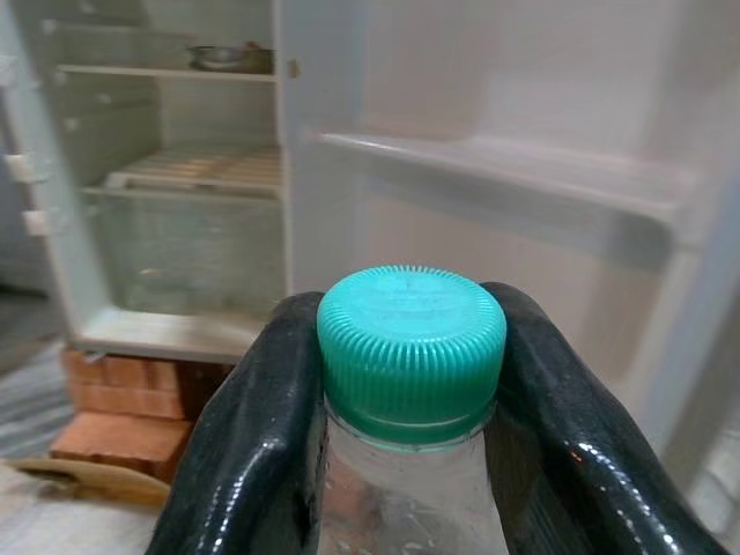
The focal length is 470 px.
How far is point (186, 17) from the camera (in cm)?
83.5
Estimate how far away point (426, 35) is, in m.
0.379
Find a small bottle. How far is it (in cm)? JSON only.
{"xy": [412, 338], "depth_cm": 6.7}
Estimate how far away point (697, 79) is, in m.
0.267
